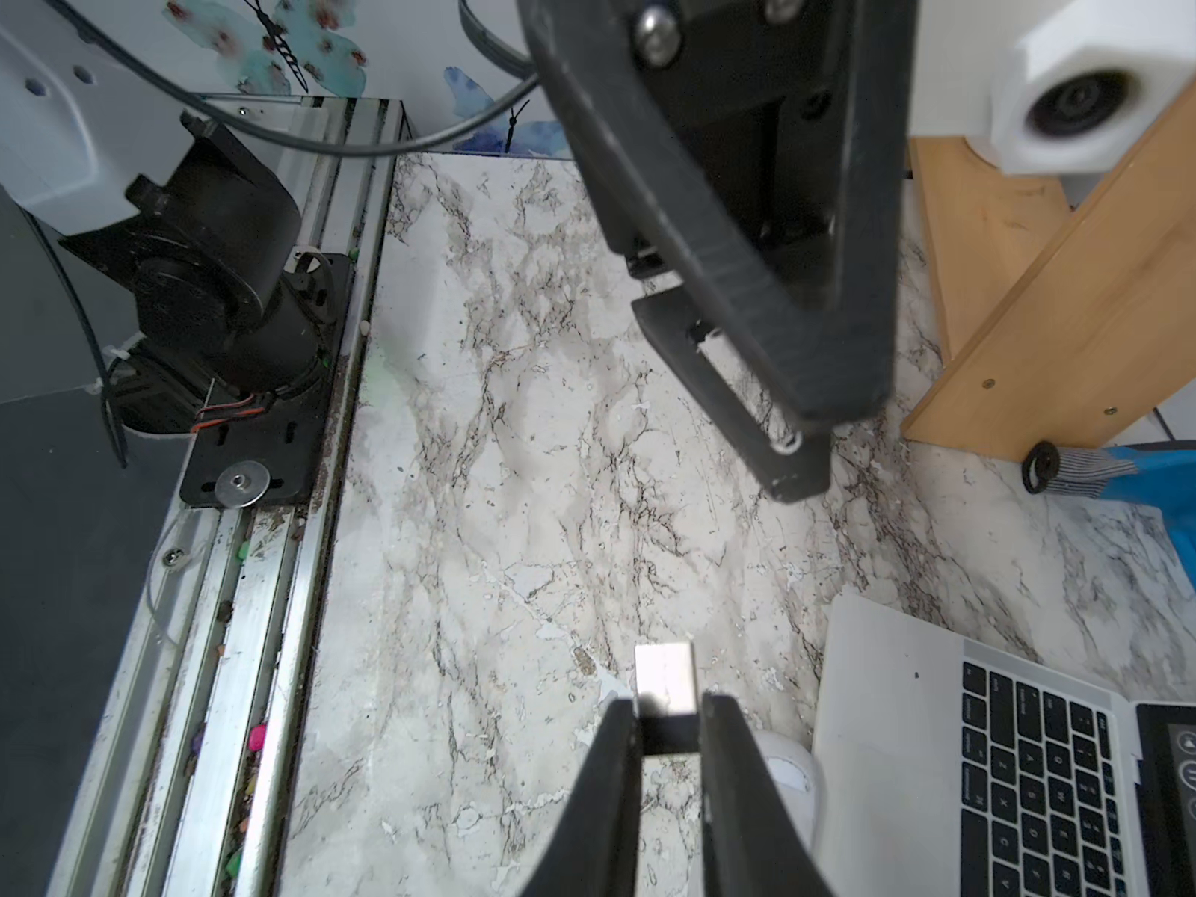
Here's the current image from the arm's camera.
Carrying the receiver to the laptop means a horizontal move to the right in the frame.
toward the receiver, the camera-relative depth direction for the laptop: closer
